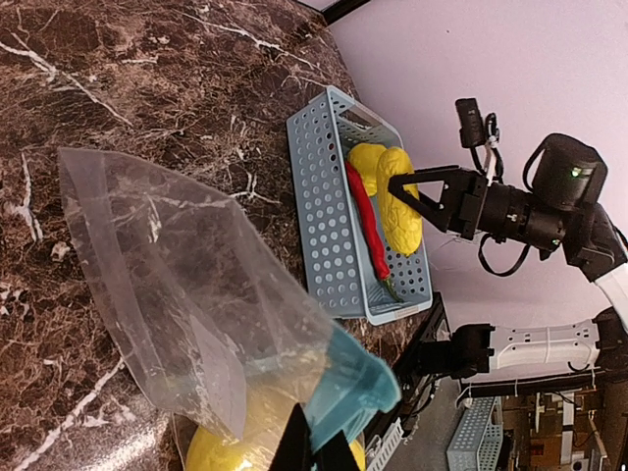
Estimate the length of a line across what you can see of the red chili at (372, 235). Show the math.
Actual size ≈ 21.3 cm
Opposite edges: (351, 163), (389, 292)
Size in the image = √((389 - 351)² + (292 - 163)²) = 134 px
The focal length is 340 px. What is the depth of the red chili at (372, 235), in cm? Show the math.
Distance = focal length × actual size / size in the image = 340 × 21.3 / 134 = 54.0 cm
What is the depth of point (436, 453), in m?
0.595
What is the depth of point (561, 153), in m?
0.244
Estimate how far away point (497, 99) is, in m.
0.570
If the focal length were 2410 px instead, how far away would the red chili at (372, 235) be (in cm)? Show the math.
Distance = focal length × actual size / size in the image = 2410 × 21.3 / 134 = 383.1 cm
